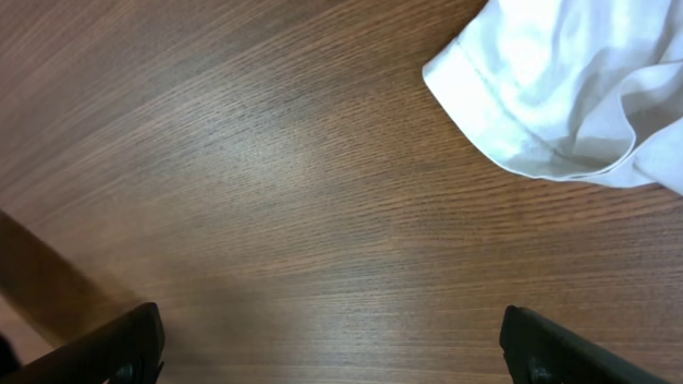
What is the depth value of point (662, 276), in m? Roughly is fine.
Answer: 0.17m from the camera.
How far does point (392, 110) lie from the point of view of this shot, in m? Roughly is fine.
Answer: I'd say 0.20m.
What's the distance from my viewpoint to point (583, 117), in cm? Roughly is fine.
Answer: Depth: 16cm.
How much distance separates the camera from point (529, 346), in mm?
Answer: Approximately 82mm.
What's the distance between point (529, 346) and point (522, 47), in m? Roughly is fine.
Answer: About 0.13m.
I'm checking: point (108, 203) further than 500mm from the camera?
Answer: no
